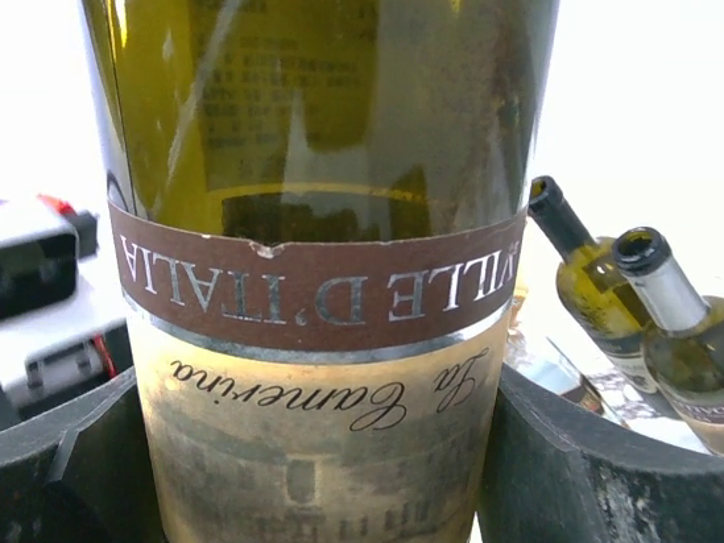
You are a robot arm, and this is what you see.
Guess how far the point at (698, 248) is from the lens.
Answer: Approx. 60.2 cm.
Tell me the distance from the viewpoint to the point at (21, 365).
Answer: Approx. 20.1 cm.
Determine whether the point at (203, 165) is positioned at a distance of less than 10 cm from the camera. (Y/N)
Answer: Y.
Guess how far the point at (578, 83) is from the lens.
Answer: Approx. 66.1 cm.
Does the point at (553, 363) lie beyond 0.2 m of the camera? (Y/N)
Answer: Y.
